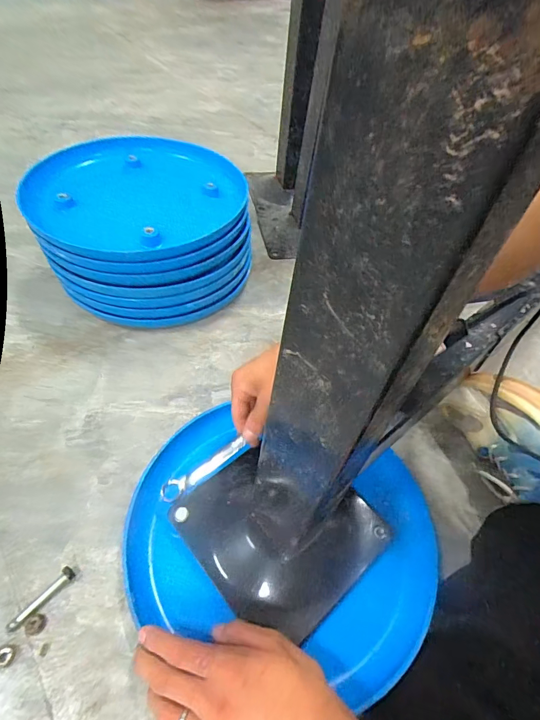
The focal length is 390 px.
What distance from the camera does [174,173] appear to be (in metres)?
0.614

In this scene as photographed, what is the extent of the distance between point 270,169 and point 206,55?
0.858m

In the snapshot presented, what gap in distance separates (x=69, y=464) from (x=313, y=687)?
0.316 metres

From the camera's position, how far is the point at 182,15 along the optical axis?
1766 millimetres

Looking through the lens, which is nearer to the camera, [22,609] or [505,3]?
[505,3]

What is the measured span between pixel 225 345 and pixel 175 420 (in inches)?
5.28

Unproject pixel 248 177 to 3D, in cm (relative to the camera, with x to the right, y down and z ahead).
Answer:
(-4.7, -39.9, 85.7)

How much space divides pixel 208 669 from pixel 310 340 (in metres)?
0.265

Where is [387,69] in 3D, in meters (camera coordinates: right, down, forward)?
(0.030, -0.074, 0.100)

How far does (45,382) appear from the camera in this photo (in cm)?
49.7

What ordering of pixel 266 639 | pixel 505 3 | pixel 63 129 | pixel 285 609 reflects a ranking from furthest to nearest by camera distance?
pixel 63 129
pixel 285 609
pixel 266 639
pixel 505 3

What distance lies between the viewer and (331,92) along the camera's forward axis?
0.114 m

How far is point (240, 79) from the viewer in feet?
4.221

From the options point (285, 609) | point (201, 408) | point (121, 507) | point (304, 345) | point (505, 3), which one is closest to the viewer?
point (505, 3)

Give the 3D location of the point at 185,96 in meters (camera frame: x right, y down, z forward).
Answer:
(-0.248, -0.772, 1.153)

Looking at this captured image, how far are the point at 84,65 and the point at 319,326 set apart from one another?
156.0 cm

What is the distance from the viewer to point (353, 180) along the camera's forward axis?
0.408 feet

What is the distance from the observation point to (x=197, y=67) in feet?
4.402

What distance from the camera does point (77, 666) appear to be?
1.069ft

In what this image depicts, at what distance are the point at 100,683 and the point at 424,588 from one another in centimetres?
28.7

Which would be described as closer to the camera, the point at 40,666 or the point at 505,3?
the point at 505,3

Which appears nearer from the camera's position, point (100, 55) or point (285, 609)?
point (285, 609)

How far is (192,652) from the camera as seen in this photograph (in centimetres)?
29.5
